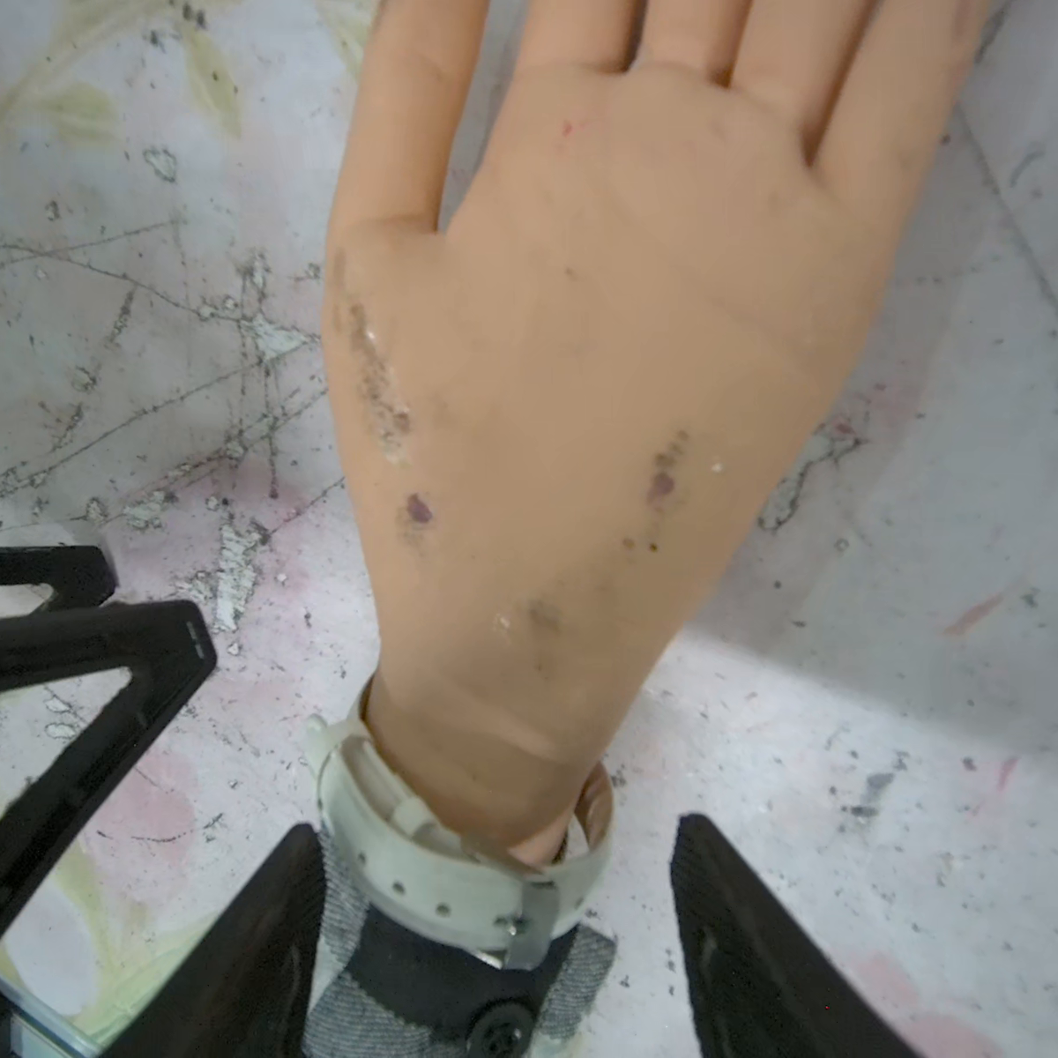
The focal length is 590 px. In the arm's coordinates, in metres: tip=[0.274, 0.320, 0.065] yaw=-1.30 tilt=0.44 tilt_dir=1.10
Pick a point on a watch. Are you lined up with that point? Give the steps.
Watch: at (459, 879)
Where the gripper would land: (495, 856)
Offset right in the picture: about -0.004 m
Offset up in the picture: about 0.001 m
Picture right, in the arm's axes = (cos(yaw), sin(yaw)) = (cos(-1.30), sin(-1.30)) = (0.267, -0.964)
Picture up, in the arm's axes = (-sin(yaw), cos(yaw)) = (0.964, 0.267)
Move = offset right * picture right + offset up * picture up = -0.004 * (0.267, -0.964) + 0.001 * (0.964, 0.267) = (0.000, 0.004) m
Target = tip + move = (0.274, 0.320) + (0.000, 0.004) = (0.274, 0.324) m
Length of the move = sqrt(0.000^2 + 0.004^2) = 0.004 m
Lined up (within 0.02 m)? 0.004 < 0.02, so yes
